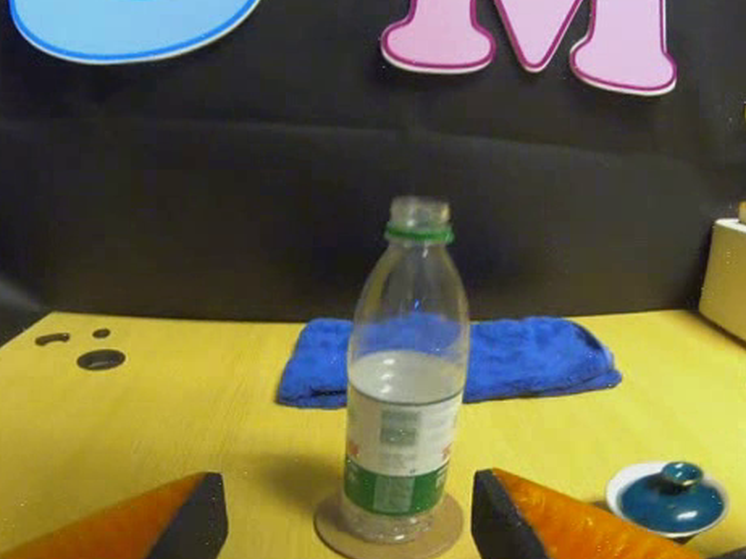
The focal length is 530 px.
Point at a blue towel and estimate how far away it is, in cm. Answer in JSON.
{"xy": [535, 357], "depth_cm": 50.0}
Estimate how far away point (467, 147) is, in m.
0.53
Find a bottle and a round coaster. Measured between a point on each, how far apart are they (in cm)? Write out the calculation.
Bottle: at (406, 357), depth ≈ 23.6 cm
Round coaster: at (412, 551), depth ≈ 26.3 cm
Difference across the image ≈ 15.0 cm
Depth difference = 26.3 - 23.6 = 2.7 cm
Straight-line distance = sqrt(difference across the image^2 + depth difference^2) = sqrt(15.0^2 + 2.7^2) = 15.2 cm
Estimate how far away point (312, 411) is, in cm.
43.3
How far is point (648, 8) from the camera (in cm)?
47.0
